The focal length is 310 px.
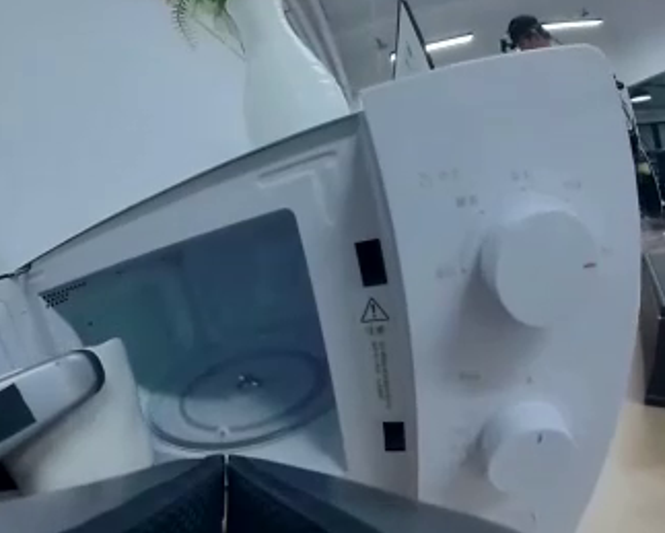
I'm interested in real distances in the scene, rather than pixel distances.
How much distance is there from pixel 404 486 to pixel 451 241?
0.164 meters

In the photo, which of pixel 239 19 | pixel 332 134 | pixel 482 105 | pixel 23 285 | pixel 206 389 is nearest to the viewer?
pixel 482 105

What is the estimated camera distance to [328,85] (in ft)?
0.949

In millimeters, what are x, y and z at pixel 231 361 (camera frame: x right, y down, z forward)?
(-139, 136, 413)

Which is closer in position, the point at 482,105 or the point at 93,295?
the point at 482,105

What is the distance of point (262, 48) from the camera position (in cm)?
27.8

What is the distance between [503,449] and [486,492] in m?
0.048

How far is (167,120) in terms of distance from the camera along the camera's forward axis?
0.820 m

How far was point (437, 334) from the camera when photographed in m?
0.126

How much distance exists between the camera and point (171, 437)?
0.245m

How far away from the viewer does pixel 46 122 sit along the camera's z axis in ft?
1.522

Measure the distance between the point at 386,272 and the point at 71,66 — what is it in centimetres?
89.5

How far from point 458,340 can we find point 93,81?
3.054 feet

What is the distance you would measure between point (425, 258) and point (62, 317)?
0.342 meters

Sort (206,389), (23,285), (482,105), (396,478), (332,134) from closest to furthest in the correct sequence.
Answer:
(482,105), (332,134), (396,478), (23,285), (206,389)

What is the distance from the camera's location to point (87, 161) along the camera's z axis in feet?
1.826

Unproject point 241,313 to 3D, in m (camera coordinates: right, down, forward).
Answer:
(-0.143, 0.076, 0.482)

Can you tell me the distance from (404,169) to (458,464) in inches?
5.23

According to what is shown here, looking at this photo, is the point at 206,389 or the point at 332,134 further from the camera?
the point at 206,389

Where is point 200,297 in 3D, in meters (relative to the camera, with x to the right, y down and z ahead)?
(-0.217, 0.050, 0.485)

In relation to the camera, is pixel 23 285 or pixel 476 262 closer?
pixel 476 262

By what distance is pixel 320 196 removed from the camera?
15.6cm

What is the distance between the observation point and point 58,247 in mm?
196
